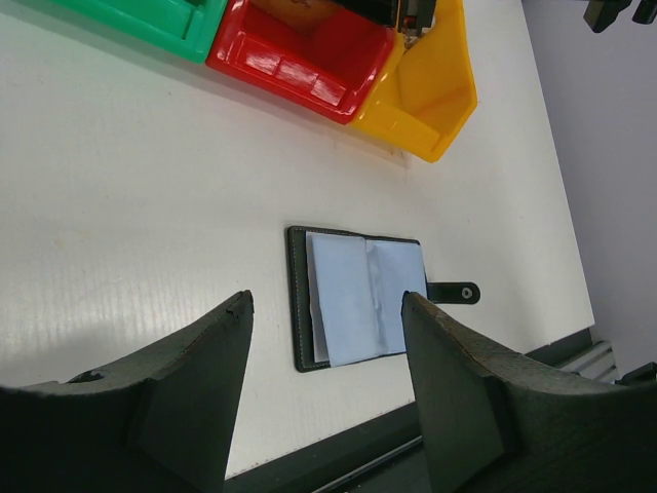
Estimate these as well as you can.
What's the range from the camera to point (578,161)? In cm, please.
Roughly 75.2 cm.
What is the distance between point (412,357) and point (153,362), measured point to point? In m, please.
Roughly 0.085 m.
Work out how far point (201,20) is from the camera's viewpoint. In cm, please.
Roughly 22.1 cm.
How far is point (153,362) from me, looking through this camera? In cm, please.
Roughly 8.3 cm.
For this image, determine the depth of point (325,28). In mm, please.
Roughly 330 mm.
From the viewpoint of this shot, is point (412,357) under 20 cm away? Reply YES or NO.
YES.
